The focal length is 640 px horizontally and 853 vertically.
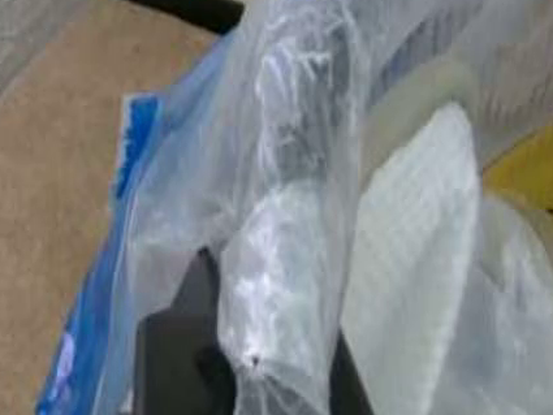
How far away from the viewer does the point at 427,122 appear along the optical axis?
0.17 m

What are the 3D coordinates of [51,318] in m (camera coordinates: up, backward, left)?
(-0.076, -0.557, 0.207)

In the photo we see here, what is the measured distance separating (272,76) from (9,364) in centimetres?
46.7

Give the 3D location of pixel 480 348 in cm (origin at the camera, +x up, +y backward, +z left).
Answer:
(-3.0, -18.8, -5.7)

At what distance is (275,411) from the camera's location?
0.10 meters

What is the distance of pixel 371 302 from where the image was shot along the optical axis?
160 mm

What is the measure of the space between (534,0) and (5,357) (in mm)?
470

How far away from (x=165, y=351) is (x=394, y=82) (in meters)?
0.08

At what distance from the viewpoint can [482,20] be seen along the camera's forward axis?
17.1 cm

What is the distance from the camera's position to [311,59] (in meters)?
0.12

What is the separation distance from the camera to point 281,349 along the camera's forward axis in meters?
0.10

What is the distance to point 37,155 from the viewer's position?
28.41 inches

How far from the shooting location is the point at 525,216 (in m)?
0.21

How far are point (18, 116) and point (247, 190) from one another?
2.378 ft

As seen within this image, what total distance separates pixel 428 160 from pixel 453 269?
0.02 metres

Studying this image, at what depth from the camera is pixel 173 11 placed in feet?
3.49

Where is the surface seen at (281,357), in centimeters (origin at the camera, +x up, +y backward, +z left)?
(-1.8, -9.9, -0.1)

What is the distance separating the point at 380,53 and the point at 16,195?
0.61 m

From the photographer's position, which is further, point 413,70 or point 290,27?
point 413,70
